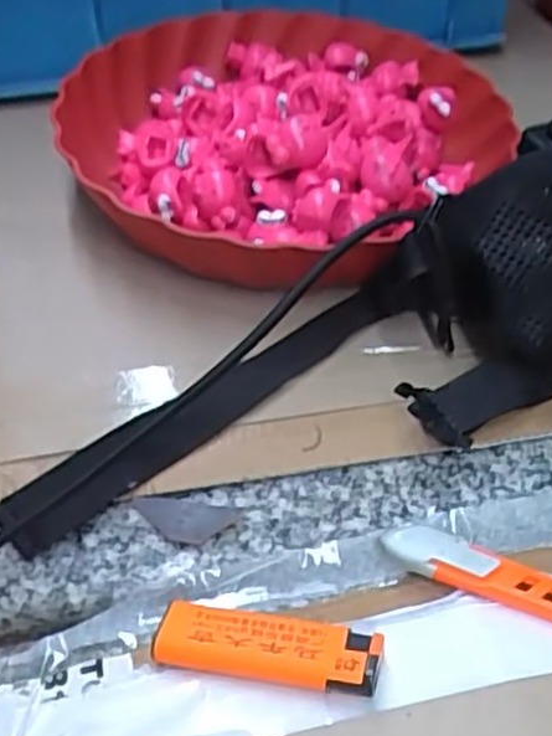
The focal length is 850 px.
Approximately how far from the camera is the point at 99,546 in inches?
13.55

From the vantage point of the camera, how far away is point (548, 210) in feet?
1.15

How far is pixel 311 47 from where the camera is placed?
1.869 feet

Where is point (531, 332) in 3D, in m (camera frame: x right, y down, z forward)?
(0.112, -0.015, 0.364)

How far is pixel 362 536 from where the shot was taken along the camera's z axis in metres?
0.34

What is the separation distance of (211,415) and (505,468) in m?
0.13

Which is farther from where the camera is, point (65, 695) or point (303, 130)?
point (303, 130)

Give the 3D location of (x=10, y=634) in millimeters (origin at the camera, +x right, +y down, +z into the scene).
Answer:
(-99, 101, 323)

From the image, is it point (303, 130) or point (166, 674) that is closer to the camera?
point (166, 674)

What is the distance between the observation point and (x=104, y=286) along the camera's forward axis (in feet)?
1.47

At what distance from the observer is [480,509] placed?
1.151 feet

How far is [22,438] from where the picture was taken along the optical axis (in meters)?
0.37

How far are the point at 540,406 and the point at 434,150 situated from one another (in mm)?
178

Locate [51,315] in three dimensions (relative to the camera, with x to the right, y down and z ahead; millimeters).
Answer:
(-109, -24, 436)

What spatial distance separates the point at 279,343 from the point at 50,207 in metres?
0.17

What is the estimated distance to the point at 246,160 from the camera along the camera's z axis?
436 mm

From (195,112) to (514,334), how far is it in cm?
23.4

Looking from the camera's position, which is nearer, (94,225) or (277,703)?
(277,703)

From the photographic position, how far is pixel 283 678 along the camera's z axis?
0.954 feet

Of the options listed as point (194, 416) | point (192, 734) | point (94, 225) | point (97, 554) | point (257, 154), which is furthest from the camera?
point (94, 225)

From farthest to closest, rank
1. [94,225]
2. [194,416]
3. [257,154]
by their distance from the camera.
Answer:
1. [94,225]
2. [257,154]
3. [194,416]

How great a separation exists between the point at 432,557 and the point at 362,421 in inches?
3.37

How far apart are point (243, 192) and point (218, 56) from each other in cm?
15.0
